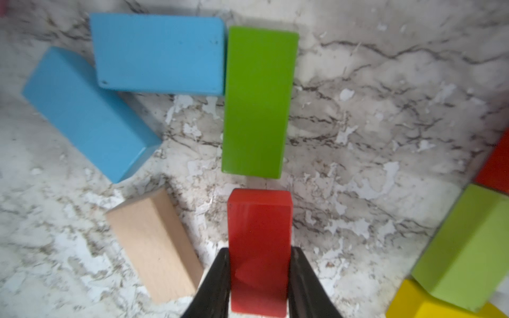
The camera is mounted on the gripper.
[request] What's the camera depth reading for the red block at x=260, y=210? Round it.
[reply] approximately 0.08 metres
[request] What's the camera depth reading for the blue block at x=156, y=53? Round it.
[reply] approximately 0.08 metres
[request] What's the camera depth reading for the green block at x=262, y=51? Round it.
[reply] approximately 0.07 metres
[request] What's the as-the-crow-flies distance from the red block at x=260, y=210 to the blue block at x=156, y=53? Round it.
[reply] approximately 0.08 metres
